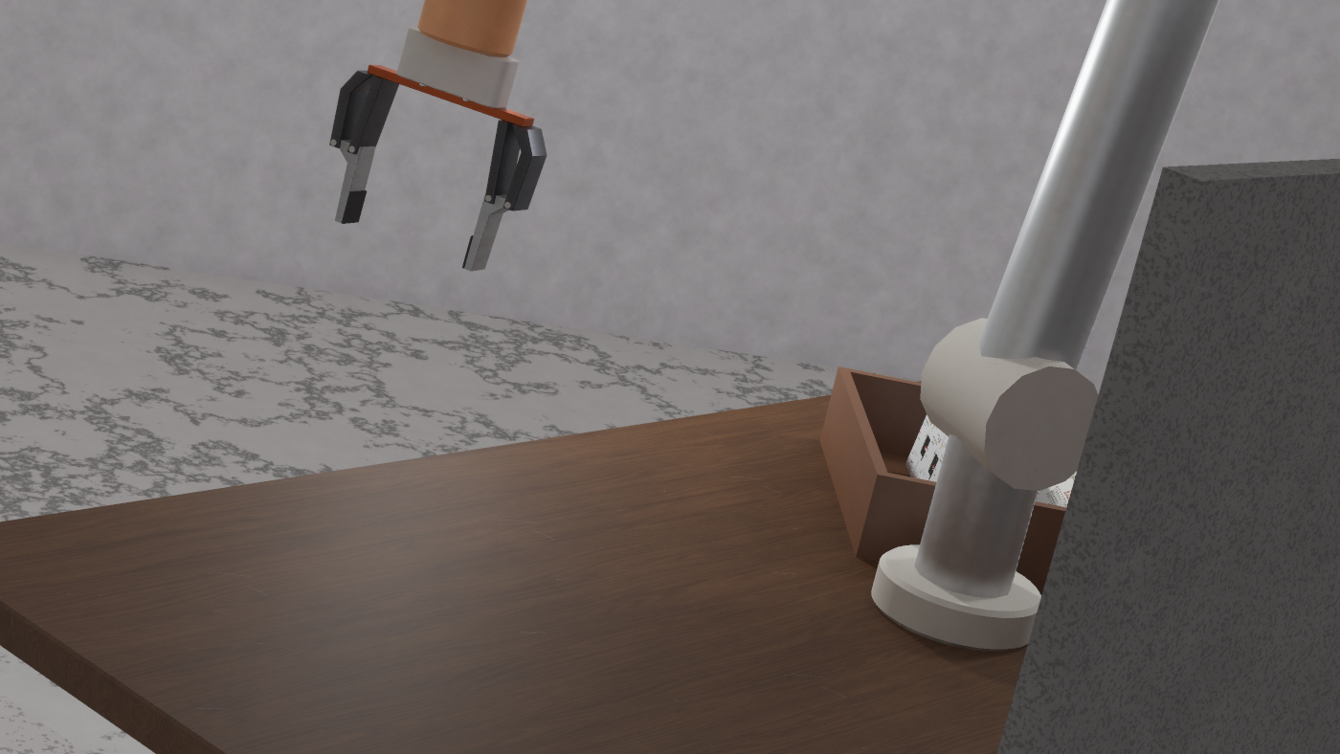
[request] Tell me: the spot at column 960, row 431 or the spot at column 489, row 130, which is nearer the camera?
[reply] the spot at column 960, row 431
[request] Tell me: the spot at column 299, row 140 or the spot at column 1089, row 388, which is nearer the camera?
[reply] the spot at column 1089, row 388
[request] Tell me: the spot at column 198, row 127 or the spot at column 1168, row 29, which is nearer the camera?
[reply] the spot at column 1168, row 29
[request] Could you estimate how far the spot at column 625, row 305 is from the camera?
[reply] ~567 centimeters
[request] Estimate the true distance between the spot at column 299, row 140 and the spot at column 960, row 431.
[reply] ~358 centimeters
